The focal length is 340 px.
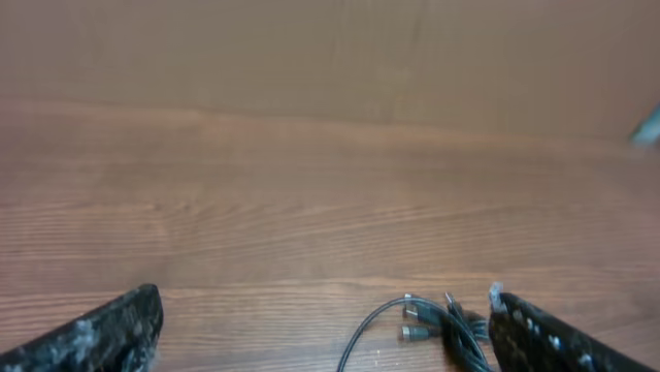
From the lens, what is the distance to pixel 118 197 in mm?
411

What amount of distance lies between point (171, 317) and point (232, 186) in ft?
0.646

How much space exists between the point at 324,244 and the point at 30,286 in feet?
0.952

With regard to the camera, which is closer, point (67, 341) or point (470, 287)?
point (67, 341)

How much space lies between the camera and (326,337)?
0.320 meters

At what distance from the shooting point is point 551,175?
642mm

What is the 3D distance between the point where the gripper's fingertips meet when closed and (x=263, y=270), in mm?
287

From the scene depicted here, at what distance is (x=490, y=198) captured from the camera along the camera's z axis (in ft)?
1.787

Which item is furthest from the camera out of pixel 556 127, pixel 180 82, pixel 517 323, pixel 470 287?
pixel 556 127

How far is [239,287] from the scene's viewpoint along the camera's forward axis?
1.132 ft

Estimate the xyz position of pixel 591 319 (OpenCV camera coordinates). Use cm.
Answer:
(30.6, 15.6, 39.0)

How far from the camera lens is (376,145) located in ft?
2.018

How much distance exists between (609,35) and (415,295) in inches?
27.37

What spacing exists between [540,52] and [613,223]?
0.352 m

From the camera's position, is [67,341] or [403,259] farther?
[403,259]

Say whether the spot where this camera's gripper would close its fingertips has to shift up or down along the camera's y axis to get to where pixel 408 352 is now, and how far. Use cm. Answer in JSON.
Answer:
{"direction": "down", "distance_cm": 12.7}

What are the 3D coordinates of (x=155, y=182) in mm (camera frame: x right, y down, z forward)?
(-233, -6, 443)

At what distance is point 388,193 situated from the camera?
1.674 ft

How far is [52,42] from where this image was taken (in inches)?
19.71

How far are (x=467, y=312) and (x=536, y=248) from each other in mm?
180

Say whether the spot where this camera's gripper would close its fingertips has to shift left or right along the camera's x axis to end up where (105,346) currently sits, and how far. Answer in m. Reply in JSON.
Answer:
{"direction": "left", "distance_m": 0.048}

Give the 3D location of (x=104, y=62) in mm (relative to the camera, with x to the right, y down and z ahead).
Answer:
(-362, -198, 530)

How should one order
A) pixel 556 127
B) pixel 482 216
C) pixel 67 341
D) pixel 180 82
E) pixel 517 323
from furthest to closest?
pixel 556 127 → pixel 180 82 → pixel 482 216 → pixel 517 323 → pixel 67 341

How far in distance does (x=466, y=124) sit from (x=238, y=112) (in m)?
0.487

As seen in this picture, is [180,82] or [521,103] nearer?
[180,82]

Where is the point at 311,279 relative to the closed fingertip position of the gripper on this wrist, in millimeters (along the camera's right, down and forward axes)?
(-20, 68, 273)

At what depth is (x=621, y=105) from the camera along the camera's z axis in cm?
78.8
